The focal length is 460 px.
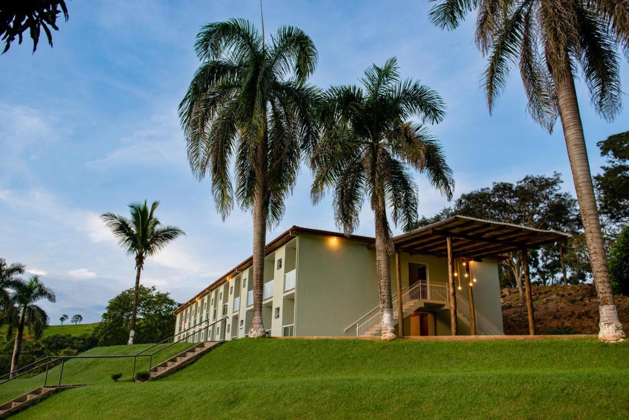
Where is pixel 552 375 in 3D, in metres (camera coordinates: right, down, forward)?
(4.40, 3.07, 8.52)

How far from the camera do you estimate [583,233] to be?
30.2 meters

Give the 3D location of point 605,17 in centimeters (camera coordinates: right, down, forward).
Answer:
(745, -492, 1178)

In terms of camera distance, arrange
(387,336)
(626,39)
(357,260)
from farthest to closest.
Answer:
1. (357,260)
2. (387,336)
3. (626,39)

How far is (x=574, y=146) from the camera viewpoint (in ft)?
38.8

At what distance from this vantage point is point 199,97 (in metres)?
18.1

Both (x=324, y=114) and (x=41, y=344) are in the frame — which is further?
(x=41, y=344)

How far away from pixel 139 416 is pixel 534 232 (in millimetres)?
14319

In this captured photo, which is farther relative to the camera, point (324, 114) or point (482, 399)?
point (324, 114)

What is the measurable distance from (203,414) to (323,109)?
437 inches

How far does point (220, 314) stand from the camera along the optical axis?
34.5m

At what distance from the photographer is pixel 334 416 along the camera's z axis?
8.53 m

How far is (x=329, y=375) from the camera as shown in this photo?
39.7 feet

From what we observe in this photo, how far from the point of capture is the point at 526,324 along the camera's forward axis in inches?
1091

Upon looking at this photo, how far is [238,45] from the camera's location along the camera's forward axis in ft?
59.7

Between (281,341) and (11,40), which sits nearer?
(11,40)

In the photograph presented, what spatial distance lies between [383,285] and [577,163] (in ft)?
22.6

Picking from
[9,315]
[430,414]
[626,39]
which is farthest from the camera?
[9,315]

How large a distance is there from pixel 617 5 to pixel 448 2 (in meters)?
4.37

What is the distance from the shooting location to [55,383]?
67.8 feet

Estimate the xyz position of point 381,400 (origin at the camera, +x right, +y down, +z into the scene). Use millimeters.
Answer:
(1276, 3614, 8750)

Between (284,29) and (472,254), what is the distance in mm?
13543

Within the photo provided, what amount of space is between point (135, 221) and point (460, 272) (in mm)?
20429
